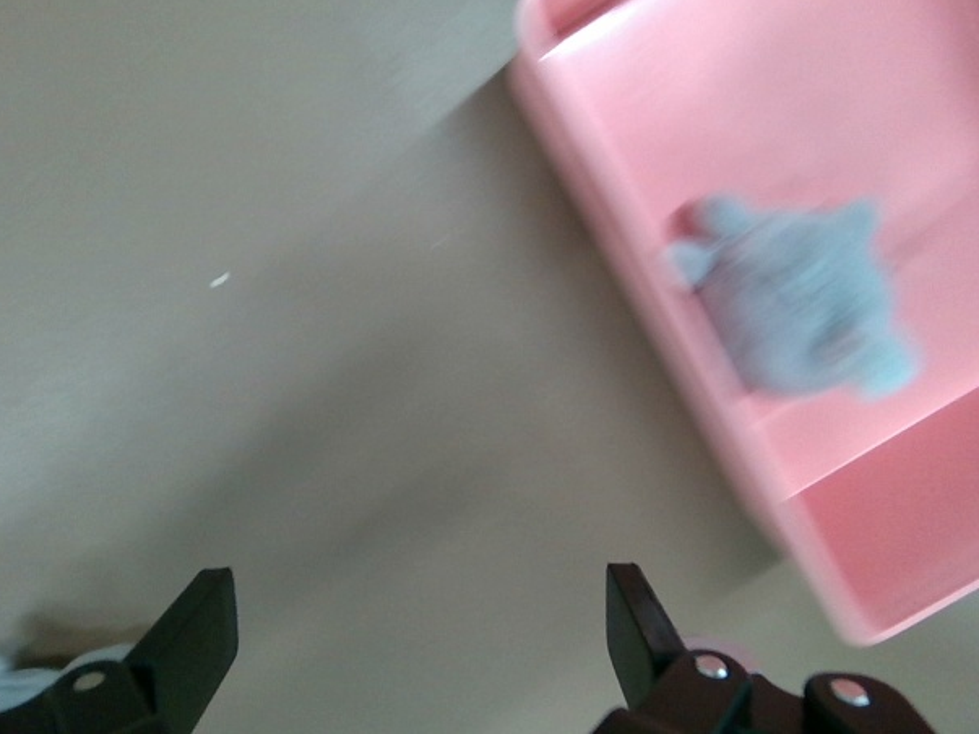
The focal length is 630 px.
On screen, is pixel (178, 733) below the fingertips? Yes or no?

Yes

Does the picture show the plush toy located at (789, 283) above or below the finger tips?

Above

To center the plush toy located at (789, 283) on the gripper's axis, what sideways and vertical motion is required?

0.181 metres right, then 0.074 metres up

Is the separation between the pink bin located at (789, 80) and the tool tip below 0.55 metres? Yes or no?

Yes

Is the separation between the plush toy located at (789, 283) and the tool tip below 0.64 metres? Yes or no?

Yes

